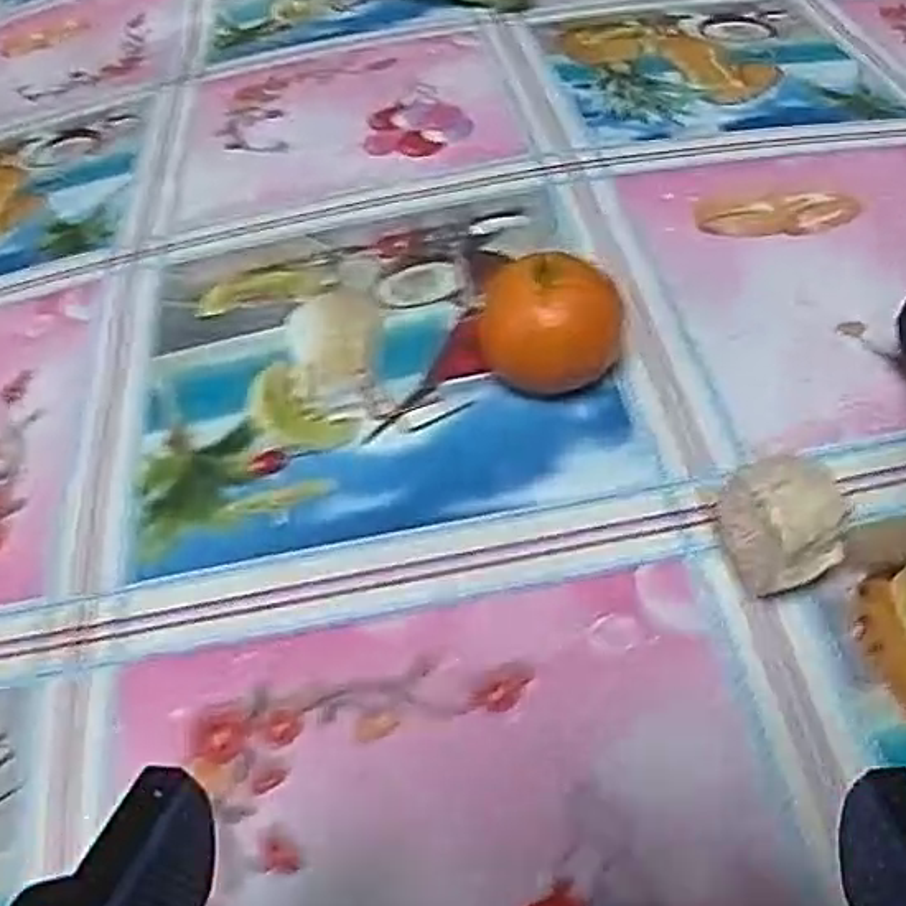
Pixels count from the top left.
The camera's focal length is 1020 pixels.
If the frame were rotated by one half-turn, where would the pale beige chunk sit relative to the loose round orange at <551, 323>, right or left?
Left.
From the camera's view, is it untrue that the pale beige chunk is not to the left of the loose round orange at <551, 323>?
No.
